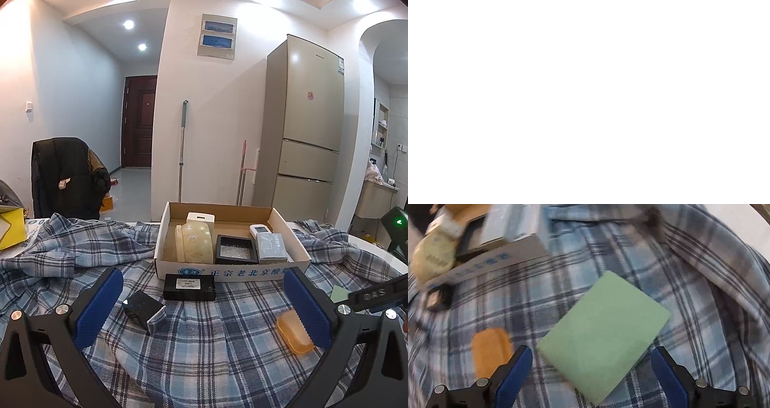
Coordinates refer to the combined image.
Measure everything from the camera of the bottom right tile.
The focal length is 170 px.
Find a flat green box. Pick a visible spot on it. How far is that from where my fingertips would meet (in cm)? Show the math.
Where the fingertips would meet: at (591, 348), depth ≈ 12.9 cm
Flat green box: at (605, 332), depth ≈ 13.1 cm
Ahead = object depth - fingertip depth = 13.1 - 12.9 = 0.2 cm
Right of the fingertips ≈ 1.1 cm
Down from the fingertips ≈ -1.2 cm
Distance = sqrt(ahead^2 + right^2 + down^2) = sqrt(0.2^2 + 1.1^2 + (-1.2)^2) = 1.6 cm
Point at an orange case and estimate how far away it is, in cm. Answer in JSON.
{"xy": [490, 352], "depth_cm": 12.9}
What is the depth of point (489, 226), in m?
0.16
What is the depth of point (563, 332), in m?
0.14
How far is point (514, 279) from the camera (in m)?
0.17
